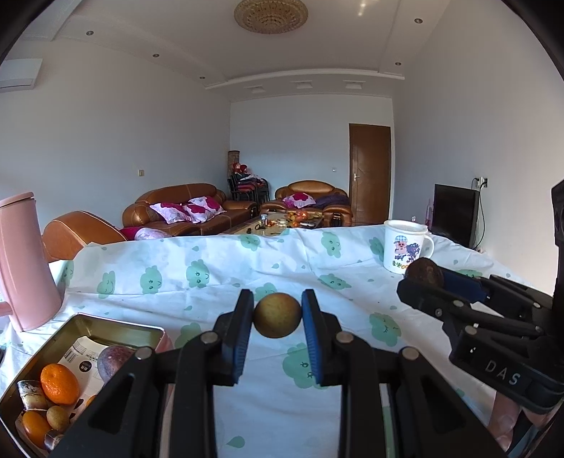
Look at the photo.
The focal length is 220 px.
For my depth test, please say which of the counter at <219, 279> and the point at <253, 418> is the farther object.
The counter at <219, 279>
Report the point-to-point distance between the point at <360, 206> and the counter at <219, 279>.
Roughly 4.28 m
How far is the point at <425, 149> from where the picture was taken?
Roughly 2.47 m
